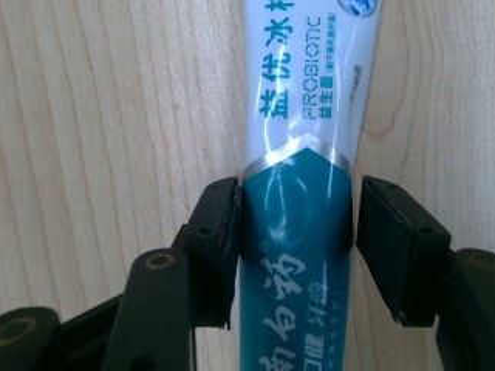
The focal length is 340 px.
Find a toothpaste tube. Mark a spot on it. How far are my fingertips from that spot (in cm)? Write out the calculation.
Where the fingertips would meet: pixel (293, 207), depth ~ 11.4 cm
Toothpaste tube: pixel (300, 132), depth ~ 8.1 cm
Forward = object depth - fingertip depth = 8.1 - 11.4 = -3.3 cm
Right of the fingertips ~ -0.1 cm
Down from the fingertips ~ -2.0 cm
Total distance = sqrt(forward**2 + right**2 + down**2) = sqrt((-3.3)**2 + (-0.1)**2 + (-2.0)**2) = 3.9 cm
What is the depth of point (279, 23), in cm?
7.9
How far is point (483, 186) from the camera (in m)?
0.110
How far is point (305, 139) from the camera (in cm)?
8.1
